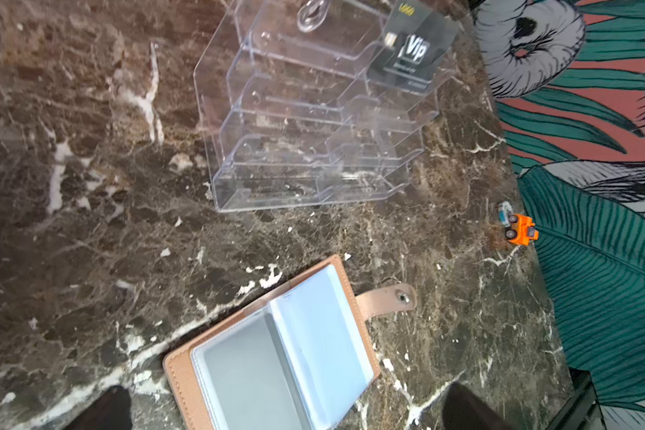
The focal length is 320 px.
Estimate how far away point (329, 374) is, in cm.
23.9
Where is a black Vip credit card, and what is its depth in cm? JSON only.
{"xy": [420, 33], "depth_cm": 24.6}
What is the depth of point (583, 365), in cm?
57.8
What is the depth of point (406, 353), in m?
0.309
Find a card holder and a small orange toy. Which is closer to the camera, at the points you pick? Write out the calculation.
Card holder: pixel (271, 376), depth ~ 21.4 cm
Small orange toy: pixel (521, 233), depth ~ 48.6 cm
Depths: 21.4 < 48.6
Closer: card holder
